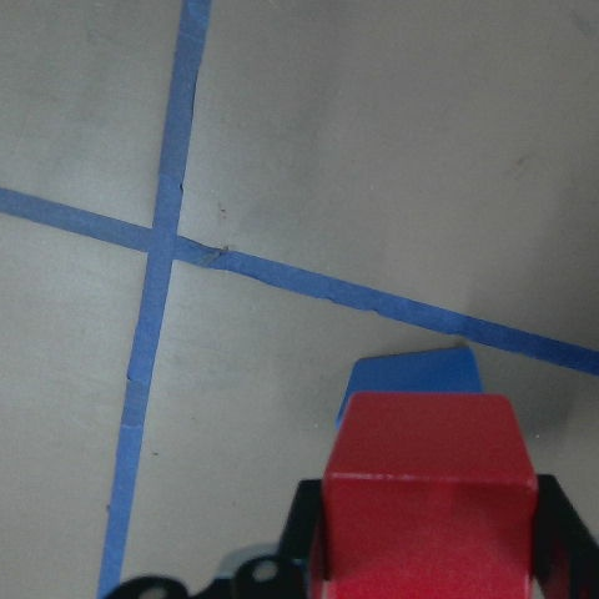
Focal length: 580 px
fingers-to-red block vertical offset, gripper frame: up 1.6 cm
